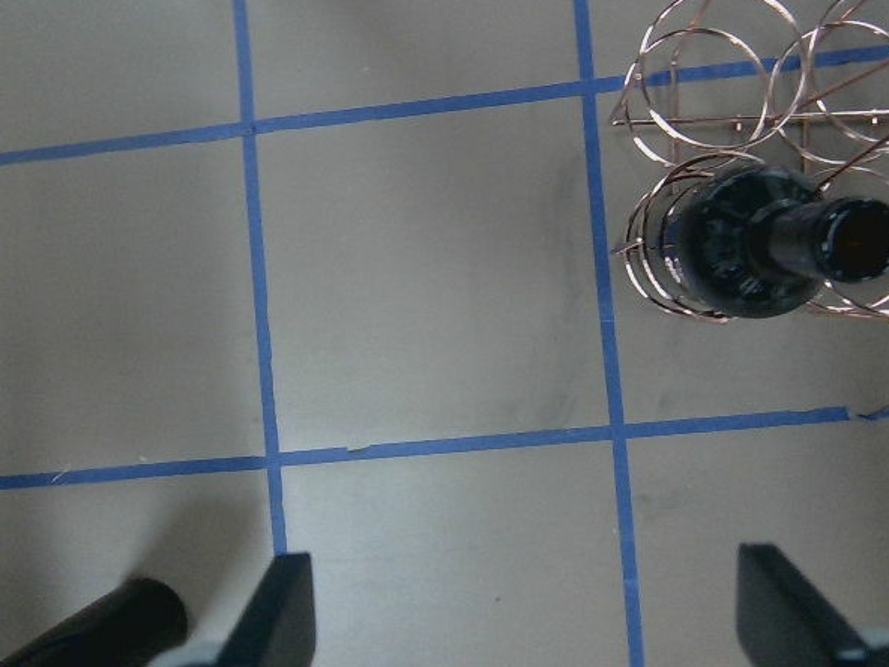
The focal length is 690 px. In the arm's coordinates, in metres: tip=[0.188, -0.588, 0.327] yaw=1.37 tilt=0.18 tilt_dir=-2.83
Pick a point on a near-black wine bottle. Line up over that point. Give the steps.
Near-black wine bottle: pixel (760, 245)
Going straight down, the gripper lands at: (529, 418)
Gap right in the image ~ 0.095 m
Gap up in the image ~ 0.089 m
Image right, in the arm's axes = (cos(yaw), sin(yaw)) = (cos(1.37), sin(1.37)) = (0.199, 0.980)
Image up, in the arm's axes = (-sin(yaw), cos(yaw)) = (-0.980, 0.199)
Move = gap right * image right + gap up * image up = 0.095 * (0.199, 0.980) + 0.089 * (-0.980, 0.199) = (-0.068, 0.111) m
Target = tip + move = (0.188, -0.588) + (-0.068, 0.111) = (0.120, -0.477) m
Distance to move = sqrt((-0.068)**2 + 0.111**2) = 0.130 m
Already lined up (within 0.02 m)? 0.130 >= 0.02, so no
